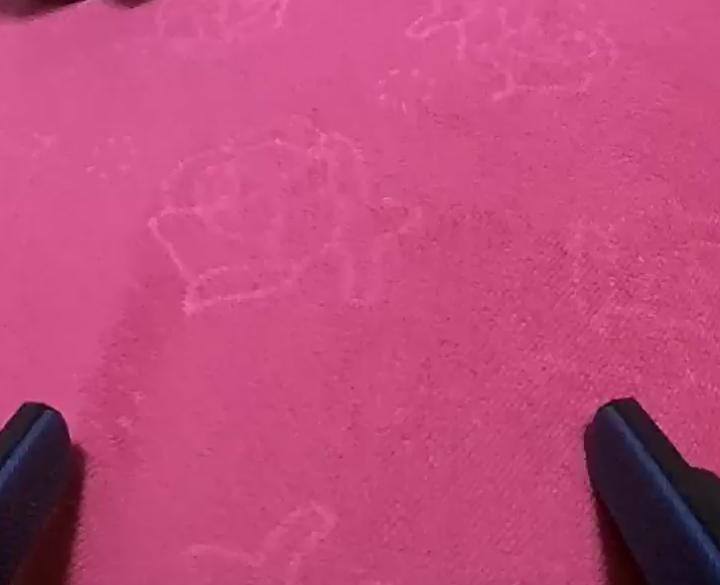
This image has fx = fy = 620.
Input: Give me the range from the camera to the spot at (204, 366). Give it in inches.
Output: about 5.5 inches
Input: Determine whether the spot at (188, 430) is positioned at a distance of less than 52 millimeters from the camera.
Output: no
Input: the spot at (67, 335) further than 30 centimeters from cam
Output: no
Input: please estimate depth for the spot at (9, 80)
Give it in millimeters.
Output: about 212 millimeters
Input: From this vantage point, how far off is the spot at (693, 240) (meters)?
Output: about 0.140 meters
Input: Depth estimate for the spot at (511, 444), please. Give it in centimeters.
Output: about 12.2 centimeters
